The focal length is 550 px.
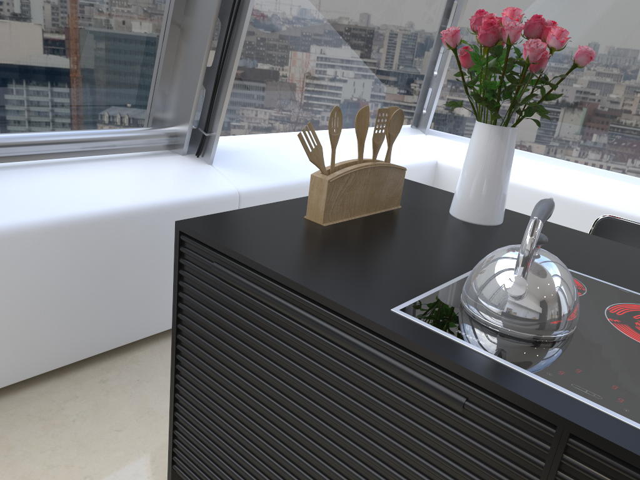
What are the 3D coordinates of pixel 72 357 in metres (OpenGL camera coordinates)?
(-0.93, -0.44, -2.08)

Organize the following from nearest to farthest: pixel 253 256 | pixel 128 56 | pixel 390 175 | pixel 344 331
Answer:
1. pixel 344 331
2. pixel 253 256
3. pixel 390 175
4. pixel 128 56

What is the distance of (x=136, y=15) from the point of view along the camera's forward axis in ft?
7.26

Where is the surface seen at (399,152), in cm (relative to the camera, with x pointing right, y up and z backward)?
(51, 56, -355)

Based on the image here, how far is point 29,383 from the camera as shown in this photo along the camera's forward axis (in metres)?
2.04

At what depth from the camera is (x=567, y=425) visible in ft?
2.58

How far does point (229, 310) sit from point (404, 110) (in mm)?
3114

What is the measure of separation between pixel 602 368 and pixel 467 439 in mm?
257

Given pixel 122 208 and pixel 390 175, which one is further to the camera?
pixel 122 208

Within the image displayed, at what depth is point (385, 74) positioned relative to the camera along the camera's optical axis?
3631mm

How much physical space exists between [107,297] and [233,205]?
658 mm

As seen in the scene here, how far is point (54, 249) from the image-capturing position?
1.89 m

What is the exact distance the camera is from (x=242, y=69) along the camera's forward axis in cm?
276

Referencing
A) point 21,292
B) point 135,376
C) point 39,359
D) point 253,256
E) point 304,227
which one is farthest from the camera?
point 135,376

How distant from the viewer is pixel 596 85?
130 inches

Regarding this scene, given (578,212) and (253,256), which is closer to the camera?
(253,256)

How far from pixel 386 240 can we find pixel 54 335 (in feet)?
4.32

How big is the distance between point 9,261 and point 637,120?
328 cm

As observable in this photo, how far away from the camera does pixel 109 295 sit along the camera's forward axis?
2113 millimetres

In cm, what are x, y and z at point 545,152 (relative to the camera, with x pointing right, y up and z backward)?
(151, 58, -370)

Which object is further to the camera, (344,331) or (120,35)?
(120,35)

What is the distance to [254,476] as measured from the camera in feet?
4.41

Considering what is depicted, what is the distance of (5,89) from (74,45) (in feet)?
0.98
